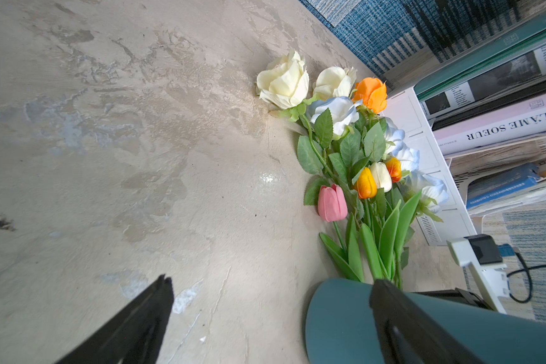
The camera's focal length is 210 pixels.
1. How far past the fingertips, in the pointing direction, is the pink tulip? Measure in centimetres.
Something like 15.9 centimeters.
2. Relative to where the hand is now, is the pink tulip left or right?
Right for the pink tulip.
